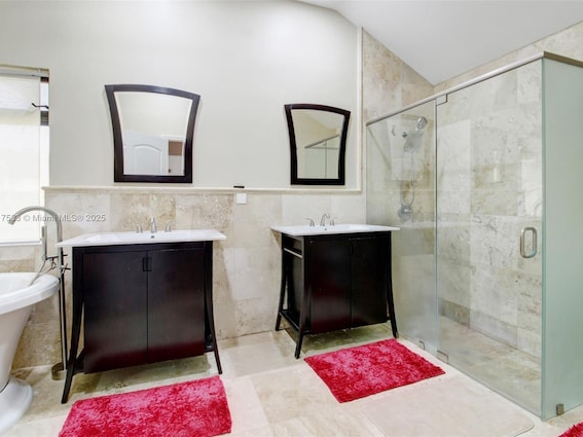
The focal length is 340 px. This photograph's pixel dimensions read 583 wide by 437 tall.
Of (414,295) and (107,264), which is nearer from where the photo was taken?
(107,264)

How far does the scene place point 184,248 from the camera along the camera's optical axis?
2.19m

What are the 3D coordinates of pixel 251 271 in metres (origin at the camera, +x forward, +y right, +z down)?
(2.93, -0.34, 0.46)

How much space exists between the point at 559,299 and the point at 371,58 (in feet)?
8.42

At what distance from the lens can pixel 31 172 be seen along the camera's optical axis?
8.16 feet

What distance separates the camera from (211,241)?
2221 mm

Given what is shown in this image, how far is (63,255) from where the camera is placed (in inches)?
92.0

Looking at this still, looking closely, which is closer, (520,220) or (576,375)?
(576,375)

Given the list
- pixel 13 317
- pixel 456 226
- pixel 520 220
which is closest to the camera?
pixel 13 317

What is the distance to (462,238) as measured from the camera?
2.82 metres

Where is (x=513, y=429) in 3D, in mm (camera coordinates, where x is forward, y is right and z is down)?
(1655, 1103, 1045)

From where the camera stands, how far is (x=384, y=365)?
2.32 m

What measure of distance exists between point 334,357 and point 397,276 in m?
0.99

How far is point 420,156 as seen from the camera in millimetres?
2833

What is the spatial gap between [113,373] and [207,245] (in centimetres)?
107

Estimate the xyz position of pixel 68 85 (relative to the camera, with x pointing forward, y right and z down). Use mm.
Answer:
(2469, -1578, -940)

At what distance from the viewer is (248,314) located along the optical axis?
9.60 ft

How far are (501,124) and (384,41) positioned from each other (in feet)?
4.73

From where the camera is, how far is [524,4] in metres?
2.29

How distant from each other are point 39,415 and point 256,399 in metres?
1.15

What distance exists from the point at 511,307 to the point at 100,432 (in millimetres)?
2802

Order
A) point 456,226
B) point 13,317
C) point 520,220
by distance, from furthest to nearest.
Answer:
point 456,226
point 520,220
point 13,317

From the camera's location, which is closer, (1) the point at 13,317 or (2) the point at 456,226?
(1) the point at 13,317
